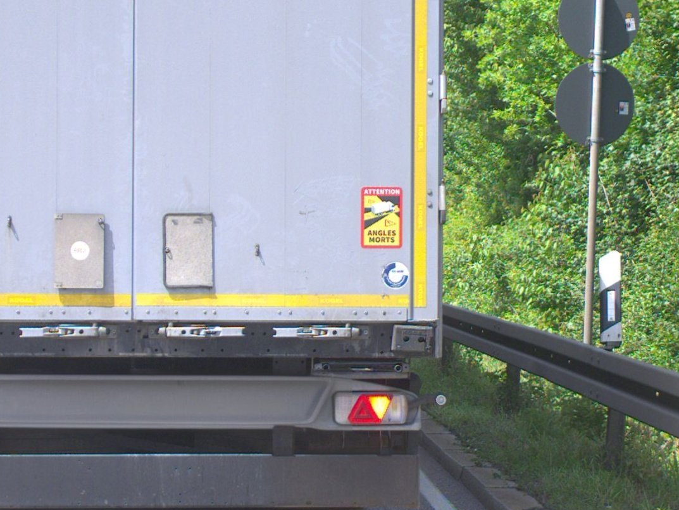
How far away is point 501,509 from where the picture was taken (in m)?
11.7

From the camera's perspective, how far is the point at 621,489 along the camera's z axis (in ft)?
37.0

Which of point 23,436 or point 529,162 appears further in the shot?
point 529,162

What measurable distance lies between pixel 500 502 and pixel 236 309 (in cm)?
348

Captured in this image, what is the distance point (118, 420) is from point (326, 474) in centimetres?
90

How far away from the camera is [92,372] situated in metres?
12.3

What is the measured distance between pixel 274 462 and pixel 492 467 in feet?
10.7

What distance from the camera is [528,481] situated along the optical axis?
1228 cm

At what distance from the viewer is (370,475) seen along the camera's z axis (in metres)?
9.01

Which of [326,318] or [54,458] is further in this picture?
[54,458]

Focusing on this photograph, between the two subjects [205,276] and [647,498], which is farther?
[647,498]

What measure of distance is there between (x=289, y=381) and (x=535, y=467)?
2483 mm

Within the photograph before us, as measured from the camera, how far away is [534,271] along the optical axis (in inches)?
1174

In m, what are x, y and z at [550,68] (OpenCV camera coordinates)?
(2.62, -2.31, 27.08)

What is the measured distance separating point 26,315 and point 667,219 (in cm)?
1533

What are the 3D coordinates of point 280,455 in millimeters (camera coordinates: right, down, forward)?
(-252, 847, 9221)

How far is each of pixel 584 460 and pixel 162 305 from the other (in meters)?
4.64

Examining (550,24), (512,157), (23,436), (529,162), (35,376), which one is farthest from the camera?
(512,157)

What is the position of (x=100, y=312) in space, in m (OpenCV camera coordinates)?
(-0.97, 0.23, 8.75)

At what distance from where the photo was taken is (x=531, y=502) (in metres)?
11.5

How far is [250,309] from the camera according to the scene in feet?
28.9

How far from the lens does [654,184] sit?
23099 mm

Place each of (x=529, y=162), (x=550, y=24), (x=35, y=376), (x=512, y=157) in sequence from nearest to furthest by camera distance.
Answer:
(x=35, y=376)
(x=550, y=24)
(x=529, y=162)
(x=512, y=157)
